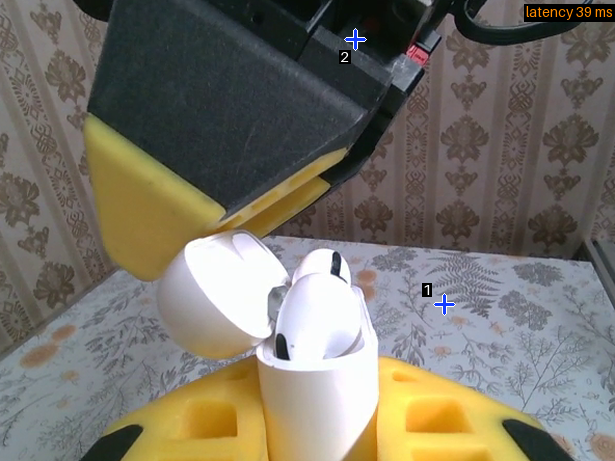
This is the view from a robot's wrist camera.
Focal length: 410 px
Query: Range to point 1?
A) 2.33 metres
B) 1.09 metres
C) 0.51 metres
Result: C) 0.51 metres
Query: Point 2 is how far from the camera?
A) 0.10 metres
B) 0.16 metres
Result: A) 0.10 metres
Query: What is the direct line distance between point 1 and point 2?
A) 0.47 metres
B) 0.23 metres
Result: A) 0.47 metres
